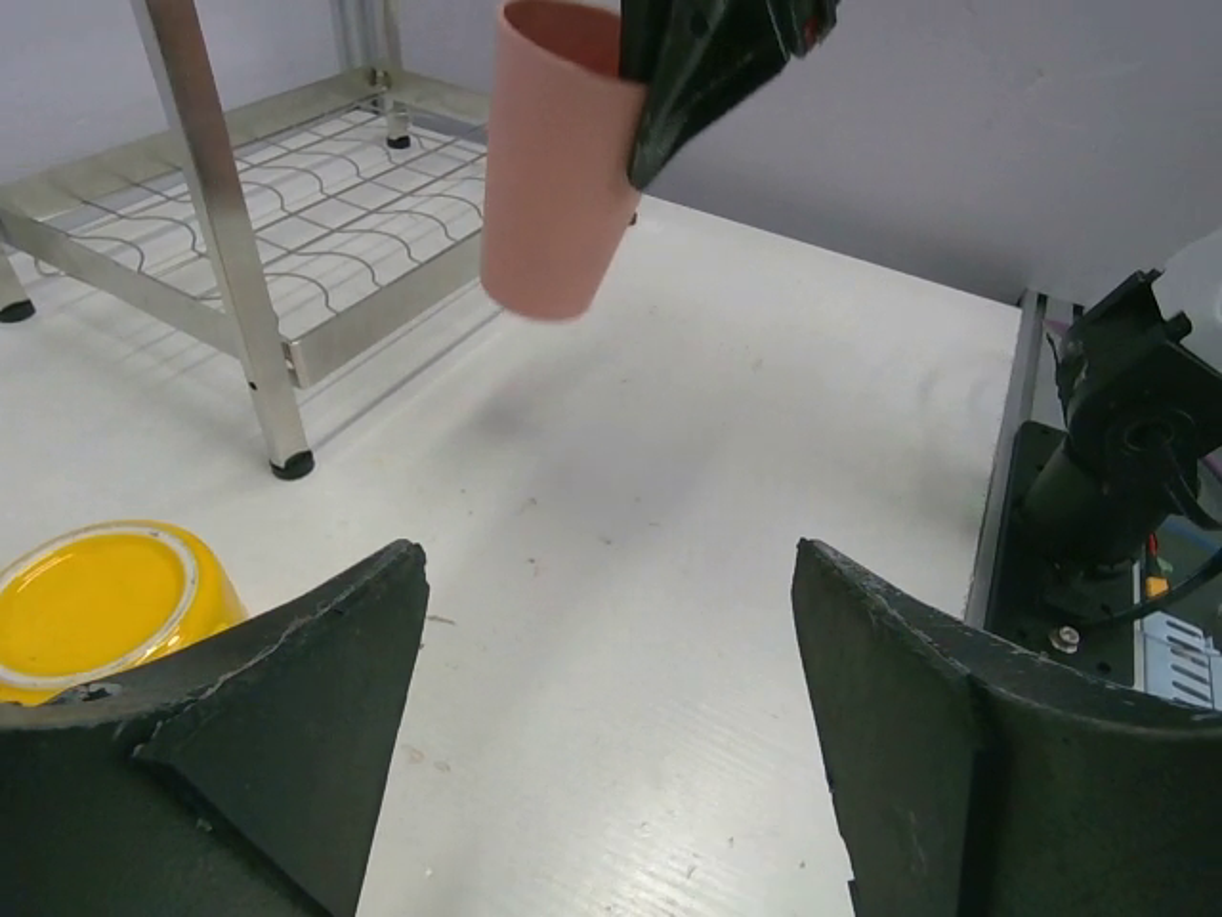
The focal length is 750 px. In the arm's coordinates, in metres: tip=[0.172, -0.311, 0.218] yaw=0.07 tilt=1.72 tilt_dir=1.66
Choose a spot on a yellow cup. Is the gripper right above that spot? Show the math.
Yellow cup: pixel (111, 597)
Going straight down, the gripper lands at: (567, 900)
Error right in the picture ≈ -0.171 m
Error up in the picture ≈ 0.064 m
Picture right, in the arm's axes = (cos(yaw), sin(yaw)) = (cos(0.07), sin(0.07)) = (0.998, 0.070)
Picture up, in the arm's axes = (-sin(yaw), cos(yaw)) = (-0.070, 0.998)
Move = error right × picture right + error up × picture up = -0.171 × (0.998, 0.070) + 0.064 × (-0.070, 0.998) = (-0.175, 0.052) m
Target = tip + move = (0.172, -0.311) + (-0.175, 0.052) = (-0.003, -0.259) m
Distance to move = √((-0.175)² + 0.052²) = 0.183 m
Lined up (within 0.02 m)? 0.183 ≥ 0.02, so no
